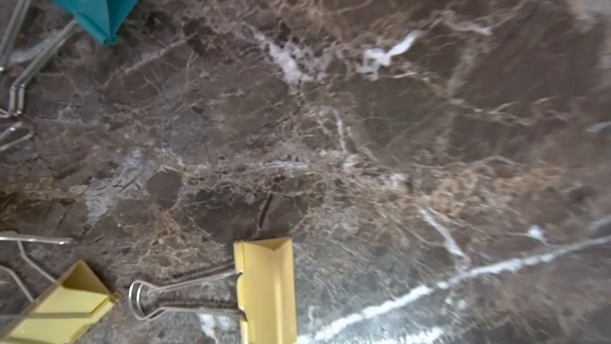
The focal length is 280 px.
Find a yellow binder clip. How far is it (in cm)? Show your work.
Location: (264, 311)
Edges: (131, 307), (294, 298)
Size in the image = √((294 - 131)² + (307 - 298)²) = 163 px
Physical size ≈ 8.4 cm
Distance = focal length × physical size / size in the image = 280 × 8.4 / 163 = 14.4 cm
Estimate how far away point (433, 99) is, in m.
0.13
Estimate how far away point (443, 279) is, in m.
0.15
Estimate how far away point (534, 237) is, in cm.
14.8
